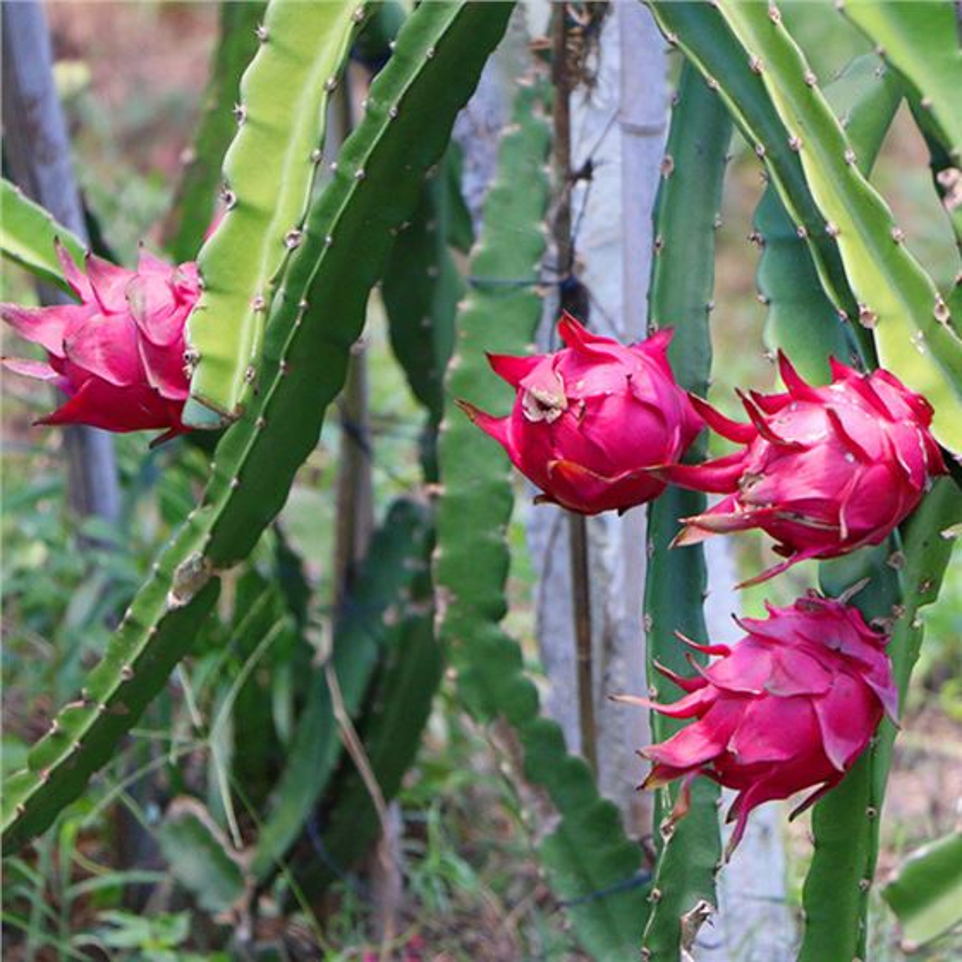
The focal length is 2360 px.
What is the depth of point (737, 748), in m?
1.241
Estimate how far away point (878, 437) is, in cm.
123.8
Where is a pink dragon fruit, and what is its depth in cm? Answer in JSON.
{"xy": [818, 464], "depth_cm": 122.8}
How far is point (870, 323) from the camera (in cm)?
129.8
